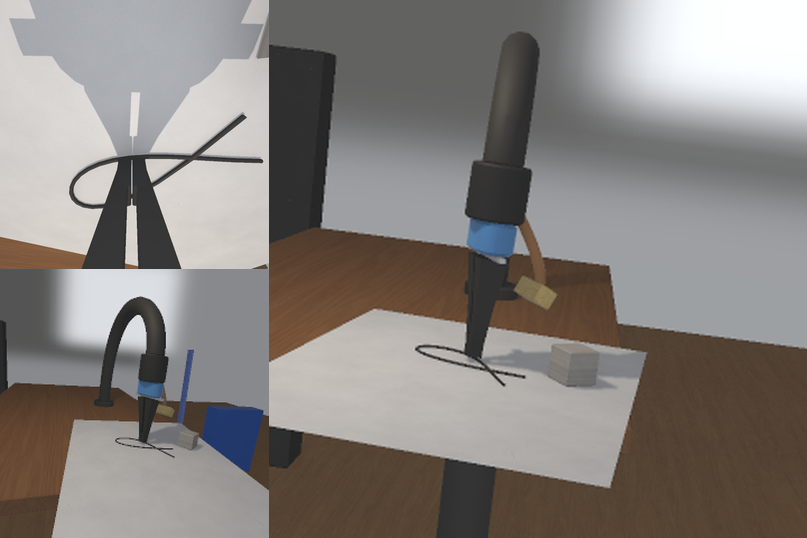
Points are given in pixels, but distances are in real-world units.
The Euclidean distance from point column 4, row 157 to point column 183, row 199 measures 163 mm.
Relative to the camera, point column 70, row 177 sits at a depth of 105 mm.
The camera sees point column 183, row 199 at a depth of 123 mm.
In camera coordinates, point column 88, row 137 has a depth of 86 mm.
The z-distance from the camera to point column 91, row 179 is 106 mm.
